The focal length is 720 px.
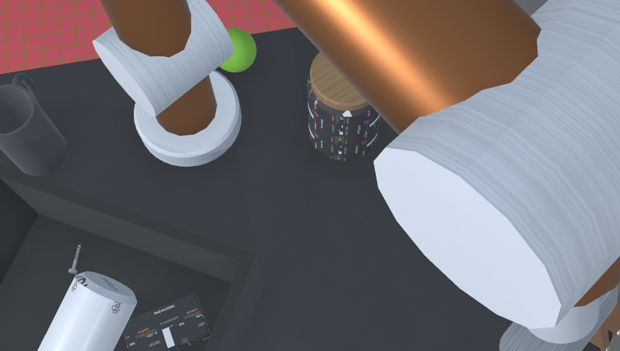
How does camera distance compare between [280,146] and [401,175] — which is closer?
[401,175]

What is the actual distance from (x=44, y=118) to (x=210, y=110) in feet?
0.622

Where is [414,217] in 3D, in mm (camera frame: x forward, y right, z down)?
(321, 47, 19)

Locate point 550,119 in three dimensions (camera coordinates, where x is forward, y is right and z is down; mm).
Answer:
(265, 89, -21)

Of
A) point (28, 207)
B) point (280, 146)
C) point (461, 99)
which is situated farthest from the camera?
point (280, 146)

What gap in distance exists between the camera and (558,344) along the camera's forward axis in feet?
1.352

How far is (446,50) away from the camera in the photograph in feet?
0.934

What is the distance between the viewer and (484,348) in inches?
31.53

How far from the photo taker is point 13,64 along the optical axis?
1.843 meters

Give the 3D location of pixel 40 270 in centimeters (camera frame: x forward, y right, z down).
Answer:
(83.9, -31.4, 11.1)

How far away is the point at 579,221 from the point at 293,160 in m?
0.646

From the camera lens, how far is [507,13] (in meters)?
0.292

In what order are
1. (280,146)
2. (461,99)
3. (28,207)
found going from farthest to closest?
(280,146) → (28,207) → (461,99)

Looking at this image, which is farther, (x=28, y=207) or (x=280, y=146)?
(x=280, y=146)

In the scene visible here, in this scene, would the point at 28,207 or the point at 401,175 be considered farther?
the point at 28,207

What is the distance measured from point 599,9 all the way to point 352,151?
57.8 cm

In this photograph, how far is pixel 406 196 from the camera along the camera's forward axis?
311 millimetres

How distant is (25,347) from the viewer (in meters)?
0.805

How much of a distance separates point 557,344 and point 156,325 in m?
0.496

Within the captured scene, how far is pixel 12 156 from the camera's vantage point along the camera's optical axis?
32.92 inches

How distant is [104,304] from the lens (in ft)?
2.180

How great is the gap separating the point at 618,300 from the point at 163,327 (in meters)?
0.496

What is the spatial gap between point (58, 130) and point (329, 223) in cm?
35.2
